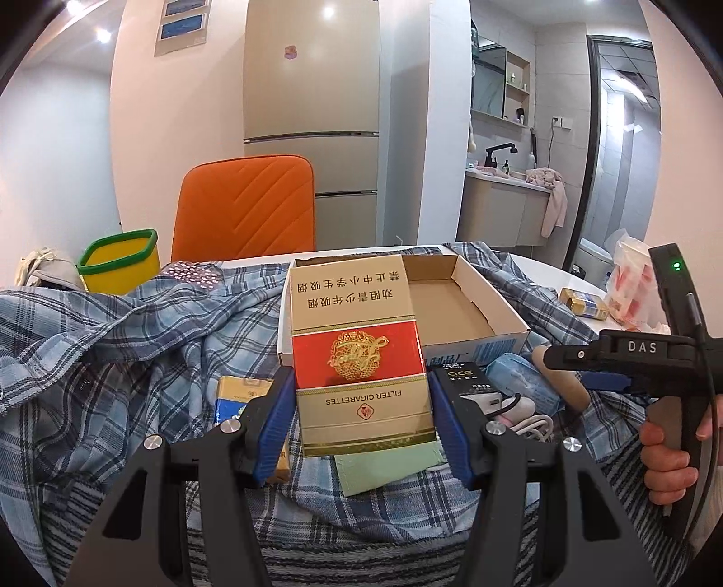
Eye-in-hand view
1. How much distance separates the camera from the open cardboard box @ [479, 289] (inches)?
13.3
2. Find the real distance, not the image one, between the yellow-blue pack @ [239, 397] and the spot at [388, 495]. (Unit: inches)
5.1
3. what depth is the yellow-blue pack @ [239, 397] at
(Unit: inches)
7.4
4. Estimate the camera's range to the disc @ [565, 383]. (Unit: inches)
6.9
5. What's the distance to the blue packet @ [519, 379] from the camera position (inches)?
7.9
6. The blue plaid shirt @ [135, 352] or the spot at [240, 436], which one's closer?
spot at [240, 436]
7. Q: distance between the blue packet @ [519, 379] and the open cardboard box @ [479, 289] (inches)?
6.3
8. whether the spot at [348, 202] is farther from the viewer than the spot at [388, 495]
Yes.
